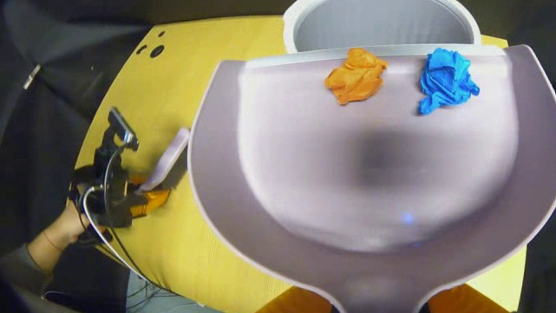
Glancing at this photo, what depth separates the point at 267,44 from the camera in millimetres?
590

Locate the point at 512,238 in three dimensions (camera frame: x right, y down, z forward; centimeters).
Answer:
(9.9, 4.5, 8.5)

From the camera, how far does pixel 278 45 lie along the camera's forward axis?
578mm

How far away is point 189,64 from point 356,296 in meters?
0.686

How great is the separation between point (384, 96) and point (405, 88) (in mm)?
15

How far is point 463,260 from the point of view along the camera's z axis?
98 mm

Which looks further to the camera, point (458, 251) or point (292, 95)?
point (292, 95)

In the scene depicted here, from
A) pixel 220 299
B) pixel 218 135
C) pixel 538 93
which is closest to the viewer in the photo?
pixel 538 93

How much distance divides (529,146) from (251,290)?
435 mm

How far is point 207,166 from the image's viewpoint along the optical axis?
0.164 metres

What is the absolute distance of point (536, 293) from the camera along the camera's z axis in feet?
1.862

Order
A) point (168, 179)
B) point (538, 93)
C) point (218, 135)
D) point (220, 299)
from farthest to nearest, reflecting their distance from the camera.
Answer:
1. point (168, 179)
2. point (220, 299)
3. point (218, 135)
4. point (538, 93)

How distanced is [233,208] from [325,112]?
8.9 centimetres

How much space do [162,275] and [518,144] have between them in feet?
1.898

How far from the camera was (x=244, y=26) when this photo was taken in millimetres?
646

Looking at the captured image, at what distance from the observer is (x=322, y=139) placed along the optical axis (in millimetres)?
174

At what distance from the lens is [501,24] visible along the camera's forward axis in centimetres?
37.7

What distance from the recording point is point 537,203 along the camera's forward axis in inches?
3.32

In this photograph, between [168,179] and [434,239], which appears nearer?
[434,239]

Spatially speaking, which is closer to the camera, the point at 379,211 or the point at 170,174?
the point at 379,211

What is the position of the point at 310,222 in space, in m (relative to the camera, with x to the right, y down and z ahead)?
(0.018, 0.044, 0.160)

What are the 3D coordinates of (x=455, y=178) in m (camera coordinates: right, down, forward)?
(0.099, 0.015, 0.133)

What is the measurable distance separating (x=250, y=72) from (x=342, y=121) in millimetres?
84
